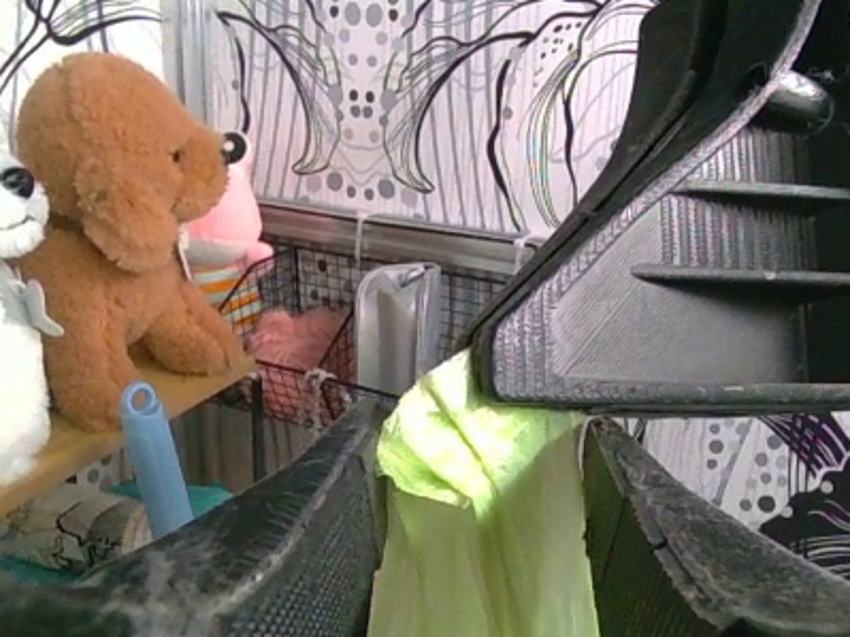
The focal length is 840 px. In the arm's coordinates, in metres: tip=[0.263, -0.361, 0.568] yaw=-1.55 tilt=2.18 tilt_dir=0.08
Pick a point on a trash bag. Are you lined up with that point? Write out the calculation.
Trash bag: pixel (482, 633)
Going straight down, the gripper lands at: (484, 425)
Error right in the picture ≈ 0.002 m
Error up in the picture ≈ -0.028 m
Picture right, in the arm's axes = (cos(yaw), sin(yaw)) = (cos(-1.55), sin(-1.55)) = (0.021, -1.000)
Picture up, in the arm's axes = (-sin(yaw), cos(yaw)) = (1.000, 0.021)
Move = error right × picture right + error up × picture up = 0.002 × (0.021, -1.000) + (-0.028) × (1.000, 0.021) = (-0.028, -0.003) m
Goal = tip + move = (0.263, -0.361) + (-0.028, -0.003) = (0.235, -0.364) m
Length of the move = √((-0.028)² + (-0.003)²) = 0.028 m
Lined up (within 0.02 m)? 0.028 ≥ 0.02, so no
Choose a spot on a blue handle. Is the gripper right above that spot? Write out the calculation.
Blue handle: pixel (150, 448)
Going straight down, the gripper lands at: (484, 425)
Error right in the picture ≈ -0.181 m
Error up in the picture ≈ 0.295 m (measured in the arm's xy plane; from this camera angle, the point appears below the landing spot)
Picture right, in the arm's axes = (cos(yaw), sin(yaw)) = (cos(-1.55), sin(-1.55)) = (0.021, -1.000)
Picture up, in the arm's axes = (-sin(yaw), cos(yaw)) = (1.000, 0.021)
Move = error right × picture right + error up × picture up = -0.181 × (0.021, -1.000) + 0.295 × (1.000, 0.021) = (0.291, 0.187) m
Goal = tip + move = (0.263, -0.361) + (0.291, 0.187) = (0.554, -0.174) m
Length of the move = √(0.291² + 0.187²) = 0.346 m
Lined up (within 0.02 m)? 0.346 ≥ 0.02, so no
